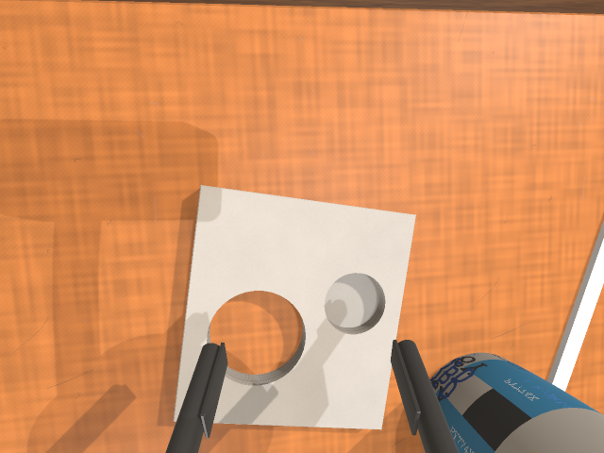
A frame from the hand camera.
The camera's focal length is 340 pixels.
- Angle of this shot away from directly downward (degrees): 9
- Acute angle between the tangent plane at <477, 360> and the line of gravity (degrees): 5
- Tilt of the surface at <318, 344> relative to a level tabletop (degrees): 0
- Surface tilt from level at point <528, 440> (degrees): 90
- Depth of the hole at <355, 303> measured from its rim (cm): 1
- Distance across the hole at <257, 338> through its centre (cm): 5
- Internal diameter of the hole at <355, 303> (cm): 3
